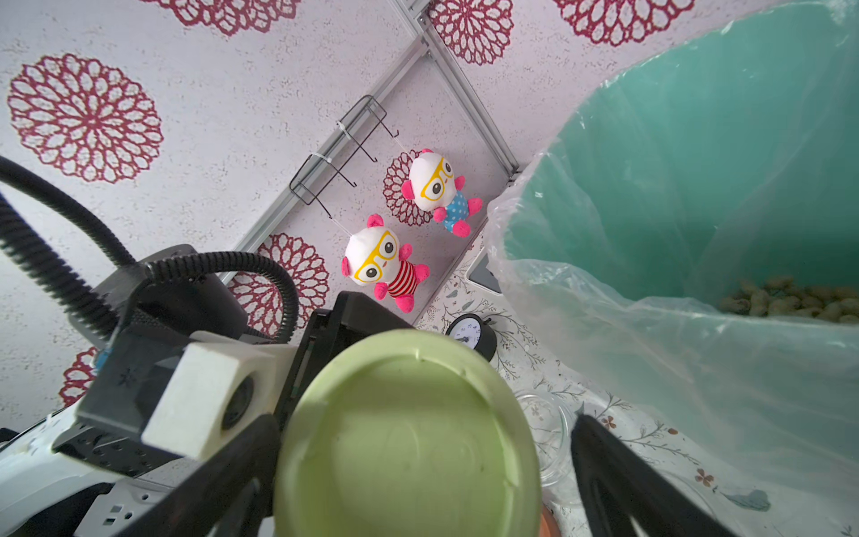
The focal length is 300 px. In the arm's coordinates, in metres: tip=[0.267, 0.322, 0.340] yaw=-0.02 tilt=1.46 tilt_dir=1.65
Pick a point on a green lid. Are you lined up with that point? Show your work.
Green lid: pixel (408, 441)
Going straight down, the gripper lands at: (428, 434)
Error right in the picture ≈ -0.001 m
Error up in the picture ≈ -0.005 m
Picture right, in the arm's axes = (cos(yaw), sin(yaw)) = (cos(-0.02), sin(-0.02)) = (1.000, -0.020)
Picture up, in the arm's axes = (-sin(yaw), cos(yaw)) = (0.020, 1.000)
Move = error right · picture right + error up · picture up = -0.001 · (1.000, -0.020) + (-0.005) · (0.020, 1.000) = (-0.001, -0.005) m
Target = tip + move = (0.267, 0.322) + (-0.001, -0.005) = (0.266, 0.317) m
Distance to move = √((-0.001)² + (-0.005)²) = 0.005 m
Lined up (within 0.02 m)? 0.005 < 0.02, so yes
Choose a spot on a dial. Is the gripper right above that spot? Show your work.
Dial: pixel (468, 325)
Going straight down, the gripper lands at: (428, 434)
Error right in the picture ≈ -0.139 m (measured parallel to the ground, though from here the point appears right of the landing spot)
Error up in the picture ≈ 0.330 m
Picture right, in the arm's axes = (cos(yaw), sin(yaw)) = (cos(-0.02), sin(-0.02)) = (1.000, -0.020)
Picture up, in the arm's axes = (-sin(yaw), cos(yaw)) = (0.020, 1.000)
Move = error right · picture right + error up · picture up = -0.139 · (1.000, -0.020) + 0.330 · (0.020, 1.000) = (-0.132, 0.333) m
Target = tip + move = (0.267, 0.322) + (-0.132, 0.333) = (0.135, 0.655) m
Distance to move = √((-0.132)² + 0.333²) = 0.358 m
Lined up (within 0.02 m)? 0.358 ≥ 0.02, so no
